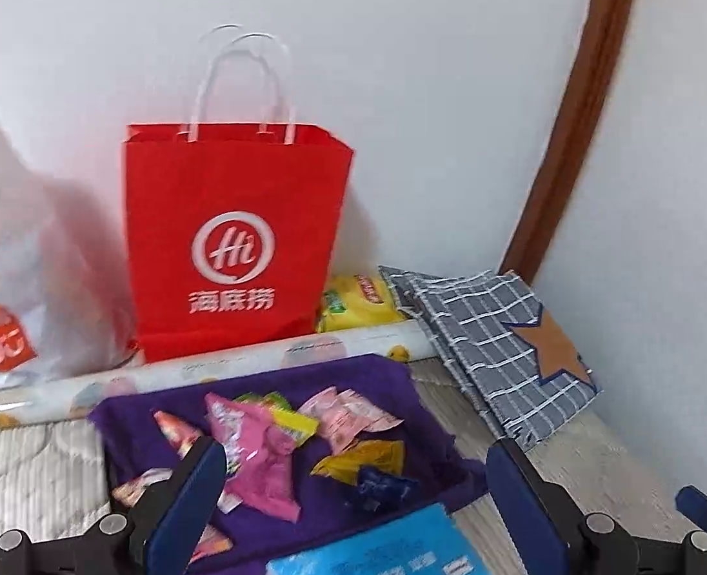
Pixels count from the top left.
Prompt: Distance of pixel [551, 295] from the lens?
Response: 72.4 centimetres.

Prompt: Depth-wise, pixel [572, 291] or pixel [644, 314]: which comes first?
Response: That would be pixel [644, 314].

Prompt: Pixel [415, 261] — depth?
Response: I'd estimate 68.7 centimetres.

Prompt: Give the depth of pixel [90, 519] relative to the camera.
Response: Roughly 25.2 centimetres from the viewpoint.

